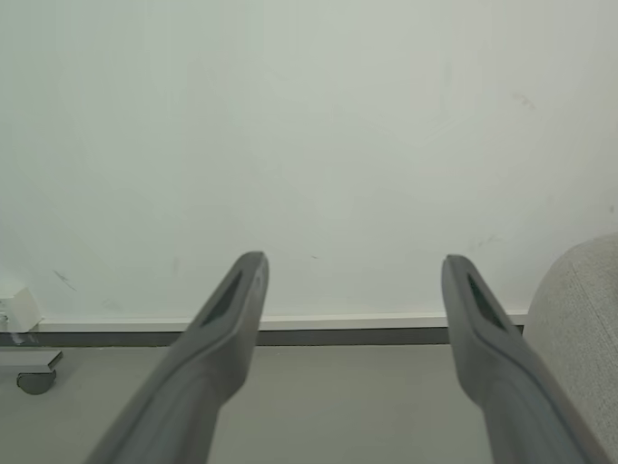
I need to know which of the point at 197,261 and the point at 472,160 is farther from the camera.

the point at 197,261

How much distance separates the camera from the point at 44,330?

roughly 1017 millimetres

Looking at this photo, what's the depth of the point at 99,27?

roughly 709 millimetres

Checking: how far is the point at 472,160 from the point at 197,261?

roughly 530 millimetres

Depth of the point at 227,134 from the viewer?

roughly 730 millimetres

I'd like the distance from the camera to the point at 276,387.

roughly 809 millimetres

Tell me how far into the scene the point at 68,267 sits, measured from the camera.

roughly 949 millimetres

Based on this photo, what's the distance between the point at 227,134 and the point at 276,387?

roughly 450 millimetres

